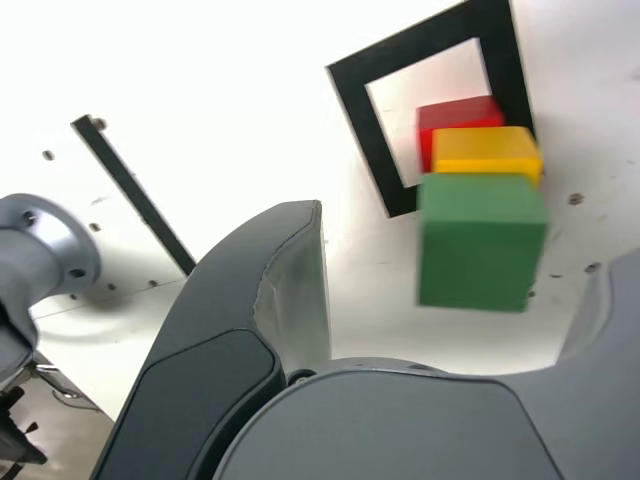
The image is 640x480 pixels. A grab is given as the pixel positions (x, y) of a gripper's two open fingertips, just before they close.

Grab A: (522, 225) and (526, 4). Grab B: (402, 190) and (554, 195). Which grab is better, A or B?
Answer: B

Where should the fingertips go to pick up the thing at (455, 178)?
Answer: [[391, 215], [554, 215]]

